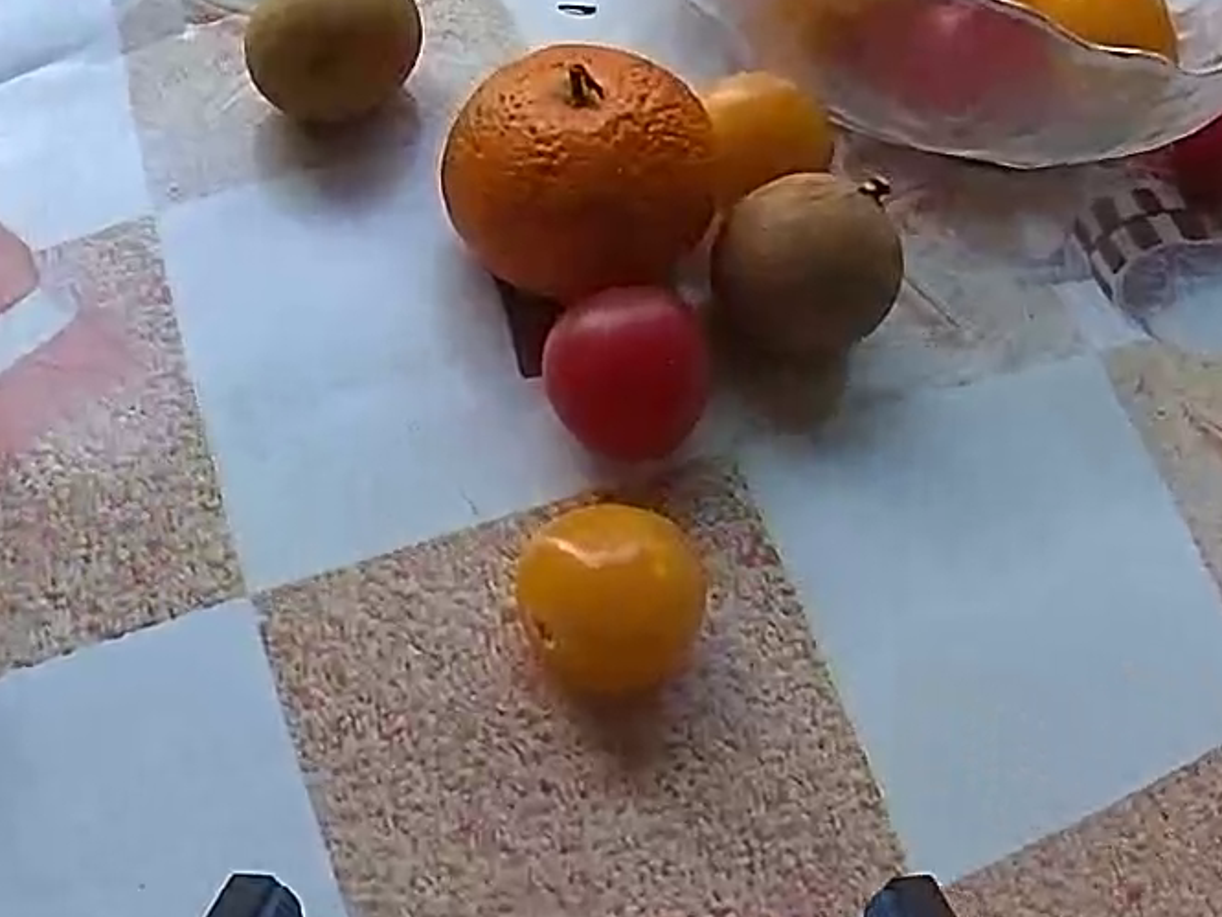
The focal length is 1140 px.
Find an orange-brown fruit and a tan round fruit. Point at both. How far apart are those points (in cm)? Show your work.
Orange-brown fruit: pixel (574, 173), depth ≈ 13.1 cm
Tan round fruit: pixel (329, 39), depth ≈ 14.5 cm
Difference across the image ≈ 4.5 cm
Depth difference = 14.5 − 13.1 = 1.4 cm
Total distance = √(difference across the image² + depth difference²) = √(4.5² + 1.4²) = 4.7 cm
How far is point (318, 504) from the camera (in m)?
0.141
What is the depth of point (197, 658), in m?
0.133
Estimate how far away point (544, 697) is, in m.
0.136
